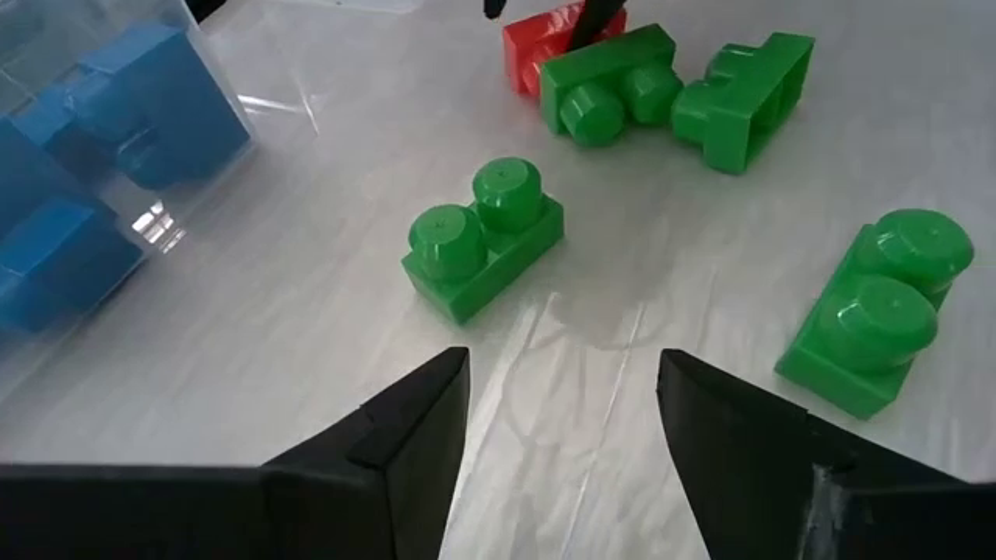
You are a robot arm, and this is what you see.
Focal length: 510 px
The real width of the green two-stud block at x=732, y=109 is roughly 0.045m.
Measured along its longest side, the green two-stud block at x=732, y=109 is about 0.068m.
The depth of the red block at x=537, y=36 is 0.255m.
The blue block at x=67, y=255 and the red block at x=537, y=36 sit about 0.238m from each other.
